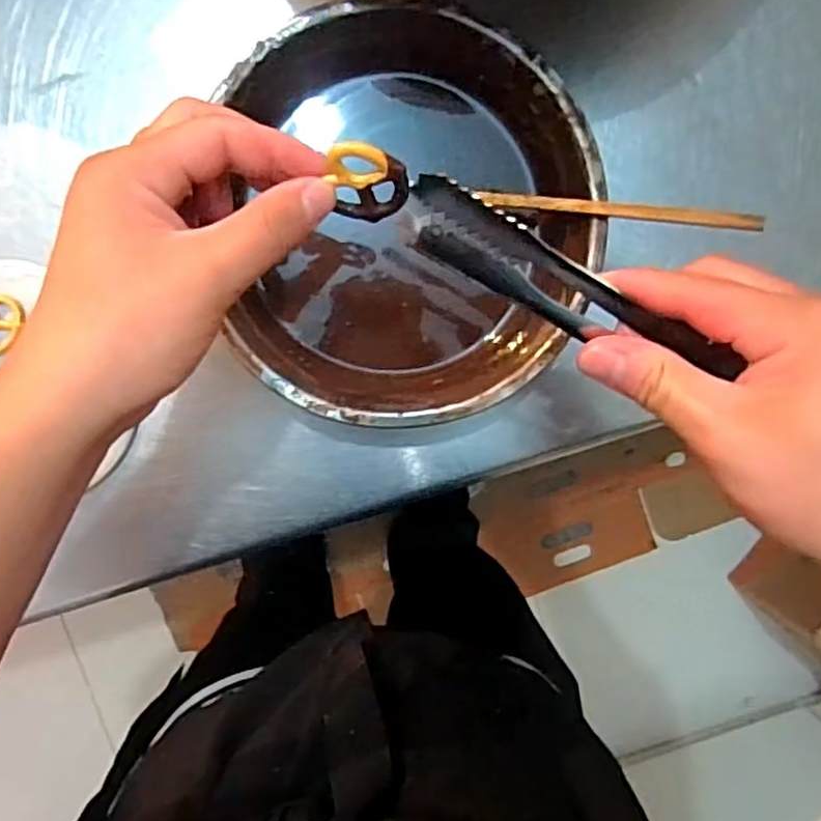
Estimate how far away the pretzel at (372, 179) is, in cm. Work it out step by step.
Opposite edges: (331, 180), (409, 180)
Actual size ≈ 2.6 cm
Size in pixels = 409 - 331 = 78 px
Focal length ≈ 720 px
Depth = focal length · actual size / size in pixels = 720 · 2.6 / 78 = 24.0 cm
